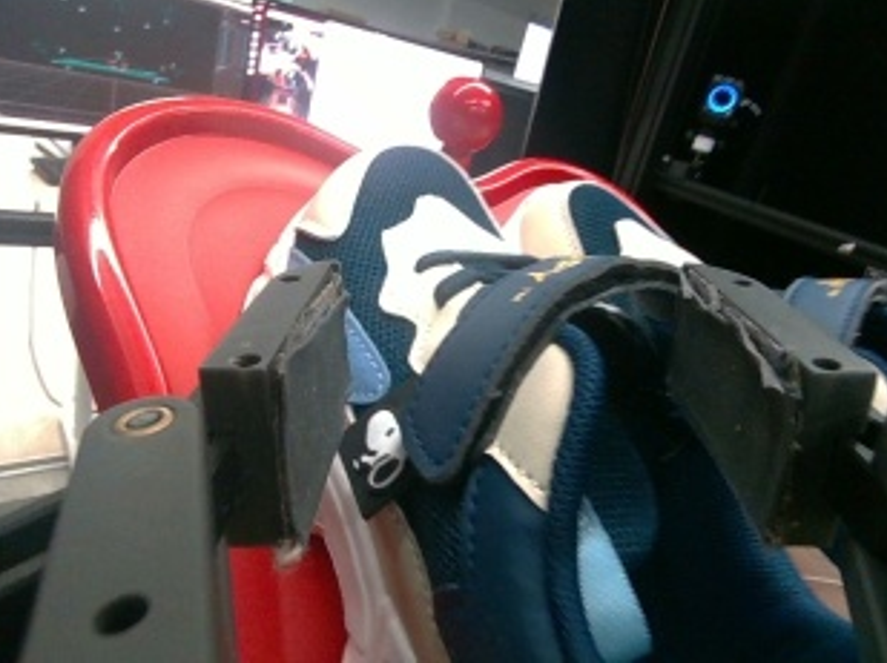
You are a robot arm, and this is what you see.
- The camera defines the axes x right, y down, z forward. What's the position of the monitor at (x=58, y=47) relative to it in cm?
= [-81.1, -53.5, 121.5]
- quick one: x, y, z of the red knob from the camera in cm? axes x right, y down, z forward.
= [-0.1, -8.7, 25.9]
